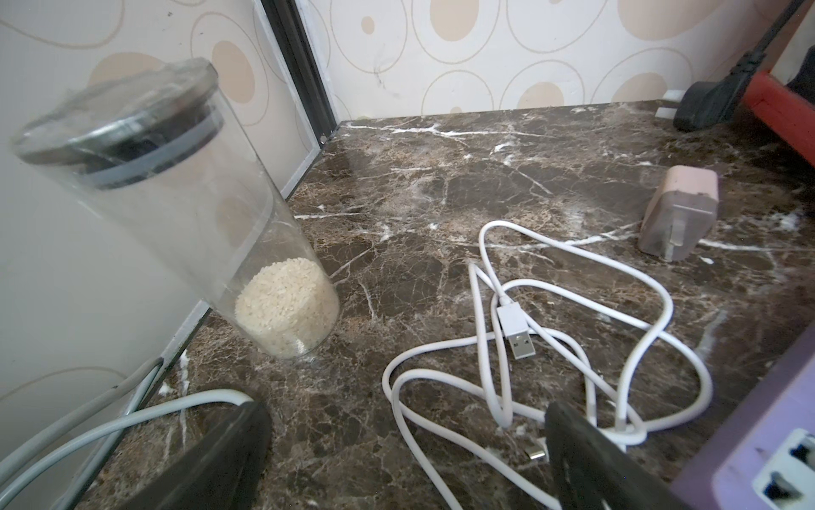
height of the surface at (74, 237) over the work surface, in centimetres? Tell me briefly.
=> It's 7 centimetres up.
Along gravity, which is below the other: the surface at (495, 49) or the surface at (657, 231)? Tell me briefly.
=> It's the surface at (657, 231).
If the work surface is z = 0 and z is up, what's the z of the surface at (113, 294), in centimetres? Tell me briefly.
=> It's 3 centimetres up.
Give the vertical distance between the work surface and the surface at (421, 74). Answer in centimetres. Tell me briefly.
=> Its height is 3 centimetres.
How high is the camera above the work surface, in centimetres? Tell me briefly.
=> It's 18 centimetres up.
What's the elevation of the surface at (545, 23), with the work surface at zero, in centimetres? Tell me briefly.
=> It's 7 centimetres up.
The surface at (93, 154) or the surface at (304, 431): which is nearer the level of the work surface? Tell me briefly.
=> It's the surface at (304, 431).
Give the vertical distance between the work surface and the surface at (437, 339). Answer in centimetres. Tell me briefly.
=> Its height is 0 centimetres.
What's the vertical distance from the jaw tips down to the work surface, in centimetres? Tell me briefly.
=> The drop is 7 centimetres.
